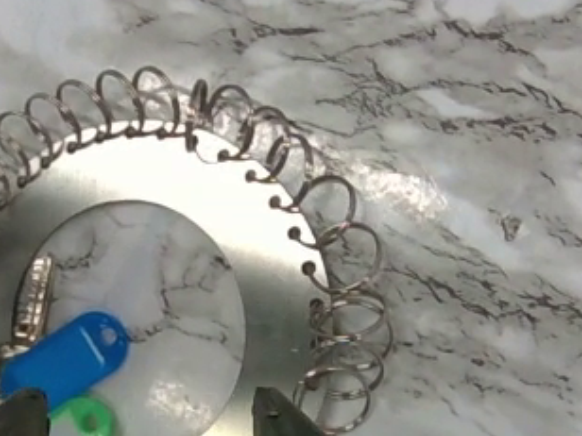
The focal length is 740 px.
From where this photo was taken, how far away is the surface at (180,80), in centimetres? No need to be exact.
Maybe 24 cm.
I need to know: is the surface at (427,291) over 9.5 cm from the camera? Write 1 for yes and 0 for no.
1
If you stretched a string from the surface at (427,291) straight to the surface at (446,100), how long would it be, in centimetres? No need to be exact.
Straight line: 5 cm.
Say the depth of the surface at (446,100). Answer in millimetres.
It's about 223 mm away.
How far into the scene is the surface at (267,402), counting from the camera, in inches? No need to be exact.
About 5 in.
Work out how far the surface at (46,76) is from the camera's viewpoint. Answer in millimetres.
About 258 mm.
